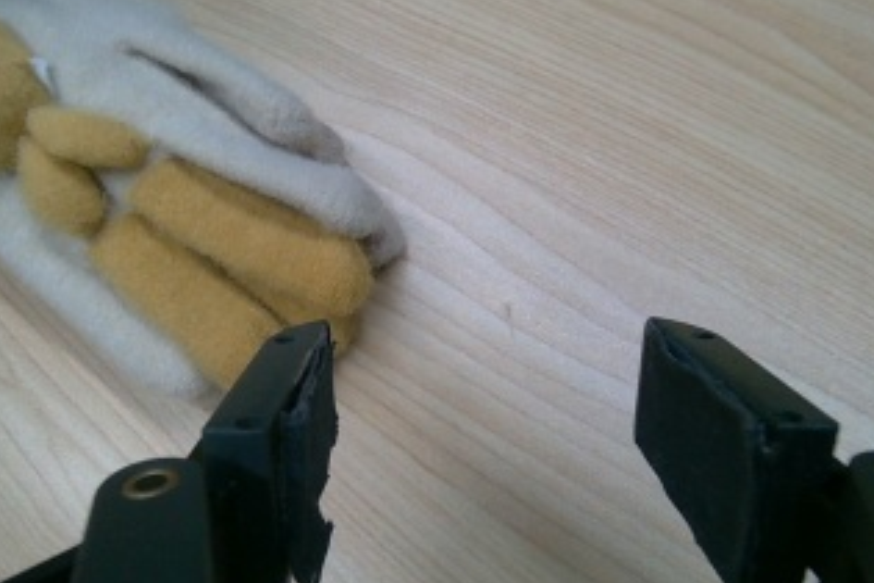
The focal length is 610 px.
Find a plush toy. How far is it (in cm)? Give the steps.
Pixel: (212, 240)
Opposite edges: (38, 289), (241, 65)
Span in pixels = √((241 − 38)² + (289 − 65)²) = 302 px
True span ≈ 8.2 cm
Distance from the camera = focal length × true span ÷ span in pixels = 610 × 8.2 ÷ 302 = 16.6 cm
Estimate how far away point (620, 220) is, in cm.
17.7
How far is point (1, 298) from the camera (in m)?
0.185
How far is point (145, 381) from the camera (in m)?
0.153
